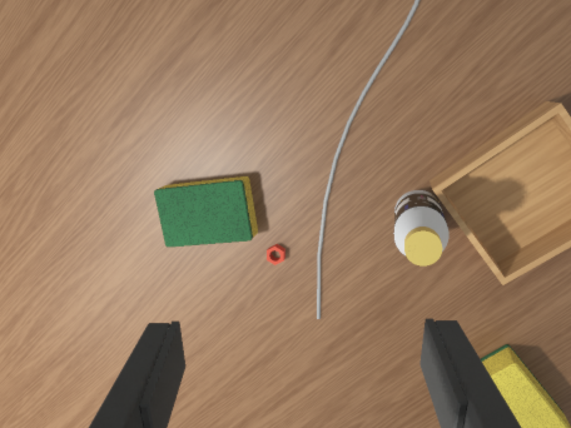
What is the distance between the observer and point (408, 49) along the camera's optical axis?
0.463 m

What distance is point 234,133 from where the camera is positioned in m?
0.523

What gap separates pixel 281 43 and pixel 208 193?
0.171m

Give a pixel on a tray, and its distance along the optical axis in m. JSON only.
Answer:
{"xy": [530, 192], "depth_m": 0.469}

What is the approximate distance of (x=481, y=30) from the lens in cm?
44.5

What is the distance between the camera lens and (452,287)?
0.514 meters

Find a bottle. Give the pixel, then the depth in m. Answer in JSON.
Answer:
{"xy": [420, 228], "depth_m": 0.395}

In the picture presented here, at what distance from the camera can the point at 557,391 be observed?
0.518 metres

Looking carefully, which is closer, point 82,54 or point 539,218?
point 539,218

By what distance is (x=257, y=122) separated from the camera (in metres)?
0.514

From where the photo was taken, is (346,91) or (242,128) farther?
(242,128)

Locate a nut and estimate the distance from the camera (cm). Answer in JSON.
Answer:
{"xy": [276, 259], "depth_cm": 54.5}

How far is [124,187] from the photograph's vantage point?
1.866 ft

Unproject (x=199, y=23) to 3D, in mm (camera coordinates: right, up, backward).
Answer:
(-88, 196, -501)

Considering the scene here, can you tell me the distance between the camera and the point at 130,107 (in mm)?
541

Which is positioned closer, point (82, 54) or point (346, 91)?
point (346, 91)

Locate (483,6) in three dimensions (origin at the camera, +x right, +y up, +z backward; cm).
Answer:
(18.1, 18.9, -44.0)

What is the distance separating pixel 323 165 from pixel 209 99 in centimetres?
14.0

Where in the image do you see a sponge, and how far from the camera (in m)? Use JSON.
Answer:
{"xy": [207, 212], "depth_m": 0.524}

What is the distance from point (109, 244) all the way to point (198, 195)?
0.497 ft

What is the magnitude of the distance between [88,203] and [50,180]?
5.3cm
